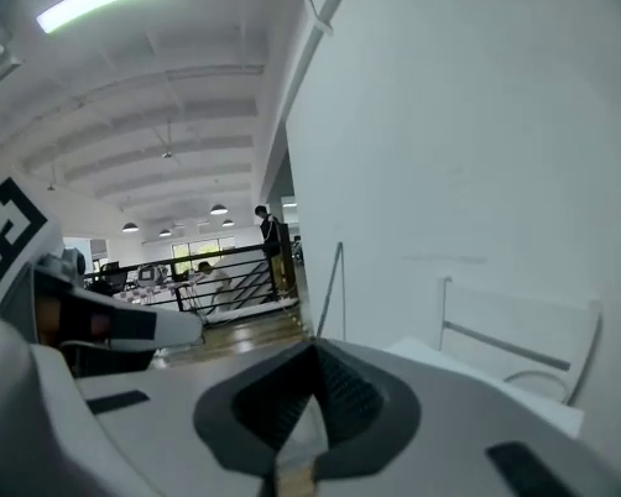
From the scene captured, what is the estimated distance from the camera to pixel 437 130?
1.177 ft

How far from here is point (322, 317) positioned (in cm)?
96.4

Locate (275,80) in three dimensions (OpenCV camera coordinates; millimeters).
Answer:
(-362, -1670, 1476)

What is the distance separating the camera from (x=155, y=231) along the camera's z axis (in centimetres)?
466.9

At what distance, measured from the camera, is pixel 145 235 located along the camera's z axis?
458.3 cm

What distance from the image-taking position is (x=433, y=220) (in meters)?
0.43

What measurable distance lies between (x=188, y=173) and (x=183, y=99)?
2.63 meters

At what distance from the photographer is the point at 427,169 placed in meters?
0.42

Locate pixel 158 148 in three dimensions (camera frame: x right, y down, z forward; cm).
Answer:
(-342.6, -222.0, 325.3)

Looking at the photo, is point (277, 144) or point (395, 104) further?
point (277, 144)

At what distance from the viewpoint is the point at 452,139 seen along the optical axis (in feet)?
1.08

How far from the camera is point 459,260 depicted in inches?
14.63

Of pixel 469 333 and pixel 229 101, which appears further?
pixel 229 101

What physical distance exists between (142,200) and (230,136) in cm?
331.8

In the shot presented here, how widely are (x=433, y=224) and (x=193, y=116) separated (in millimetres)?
3894

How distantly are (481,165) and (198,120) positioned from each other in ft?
13.25

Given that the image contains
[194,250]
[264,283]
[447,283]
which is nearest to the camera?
[447,283]
